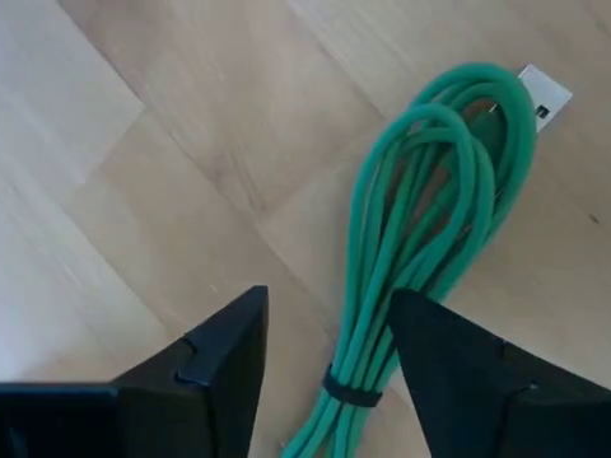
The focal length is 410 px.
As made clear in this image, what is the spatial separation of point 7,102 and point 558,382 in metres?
0.14

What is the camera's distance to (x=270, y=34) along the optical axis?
90mm

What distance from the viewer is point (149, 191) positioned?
0.345 feet

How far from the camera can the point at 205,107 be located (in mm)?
97

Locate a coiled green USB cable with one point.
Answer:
(441, 202)

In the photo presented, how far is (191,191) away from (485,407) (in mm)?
78

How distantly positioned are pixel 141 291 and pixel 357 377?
63mm

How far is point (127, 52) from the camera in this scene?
0.319 feet

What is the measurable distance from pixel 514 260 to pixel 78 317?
0.395 feet

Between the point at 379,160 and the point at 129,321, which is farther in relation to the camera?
the point at 129,321

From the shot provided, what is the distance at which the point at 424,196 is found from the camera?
3.59 inches

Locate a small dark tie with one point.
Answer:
(353, 391)

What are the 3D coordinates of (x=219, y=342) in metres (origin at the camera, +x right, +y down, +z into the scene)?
(-0.015, 0.020, 0.072)

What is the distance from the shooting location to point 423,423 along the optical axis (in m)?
0.09

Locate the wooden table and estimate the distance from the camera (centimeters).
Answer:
(33, 166), 11.0 centimeters

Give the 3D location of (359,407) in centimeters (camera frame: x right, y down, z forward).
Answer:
(1.3, 4.4, 10.0)

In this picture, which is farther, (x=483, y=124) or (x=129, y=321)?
(x=129, y=321)

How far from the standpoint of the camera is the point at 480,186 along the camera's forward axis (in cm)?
8.2

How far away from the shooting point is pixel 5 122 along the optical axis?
0.11 metres

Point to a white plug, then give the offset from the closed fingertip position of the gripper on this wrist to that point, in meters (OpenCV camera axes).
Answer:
(545, 98), offset (0.041, -0.046, -0.027)
